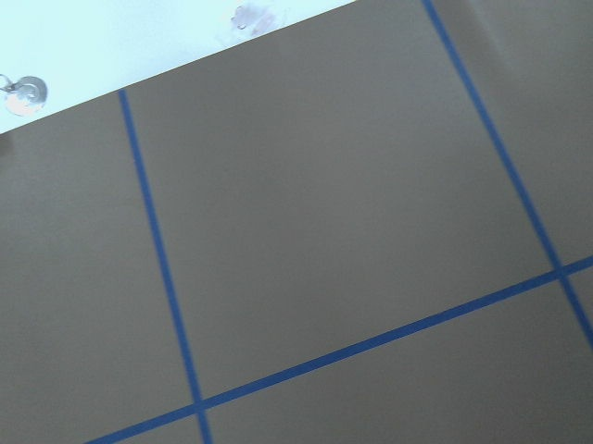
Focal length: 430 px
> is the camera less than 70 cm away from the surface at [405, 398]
Yes
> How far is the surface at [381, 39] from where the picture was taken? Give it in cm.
53.1 cm
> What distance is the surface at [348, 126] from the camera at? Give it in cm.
50.8 cm
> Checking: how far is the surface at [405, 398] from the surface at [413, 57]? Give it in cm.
39.0 cm
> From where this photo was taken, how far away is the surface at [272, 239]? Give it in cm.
48.5 cm
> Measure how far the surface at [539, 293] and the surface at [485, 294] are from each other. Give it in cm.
5.6 cm
